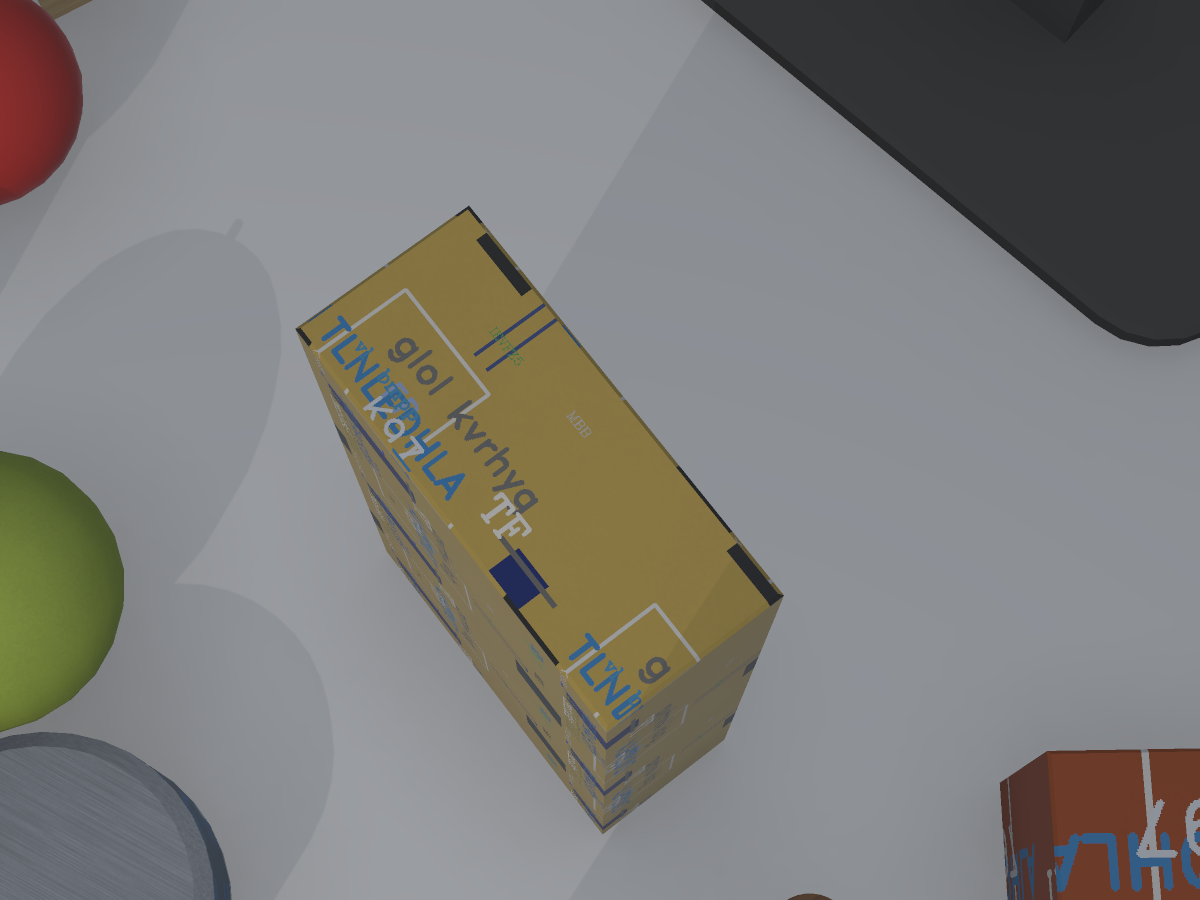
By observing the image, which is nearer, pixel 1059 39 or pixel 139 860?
pixel 139 860

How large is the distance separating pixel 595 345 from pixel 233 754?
144mm

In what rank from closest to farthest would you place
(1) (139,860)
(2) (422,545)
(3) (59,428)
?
(2) (422,545) → (1) (139,860) → (3) (59,428)

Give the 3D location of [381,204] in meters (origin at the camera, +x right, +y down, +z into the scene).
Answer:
(-0.060, -0.067, 0.598)

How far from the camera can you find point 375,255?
594mm

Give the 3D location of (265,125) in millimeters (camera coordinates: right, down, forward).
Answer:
(-93, -90, 604)

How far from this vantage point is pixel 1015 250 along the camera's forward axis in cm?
58.8

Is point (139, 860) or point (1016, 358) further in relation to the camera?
point (1016, 358)

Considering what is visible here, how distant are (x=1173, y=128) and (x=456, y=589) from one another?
25.9 centimetres

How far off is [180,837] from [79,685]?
0.046 m

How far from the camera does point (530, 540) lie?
38.5 cm

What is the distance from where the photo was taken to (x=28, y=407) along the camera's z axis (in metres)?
0.582

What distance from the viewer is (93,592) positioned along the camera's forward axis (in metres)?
0.521

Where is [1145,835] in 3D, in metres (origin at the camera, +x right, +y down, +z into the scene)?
(0.123, 0.087, 0.491)

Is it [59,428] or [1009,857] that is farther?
[59,428]

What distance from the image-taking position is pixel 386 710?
1.839ft

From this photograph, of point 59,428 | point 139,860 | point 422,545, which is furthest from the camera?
point 59,428

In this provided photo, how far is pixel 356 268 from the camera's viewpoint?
0.593 meters

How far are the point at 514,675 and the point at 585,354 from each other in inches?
4.01

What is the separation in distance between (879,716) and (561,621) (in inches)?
7.87

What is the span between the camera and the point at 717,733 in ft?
1.735

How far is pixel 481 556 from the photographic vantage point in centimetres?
38.4

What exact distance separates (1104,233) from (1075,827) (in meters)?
0.174
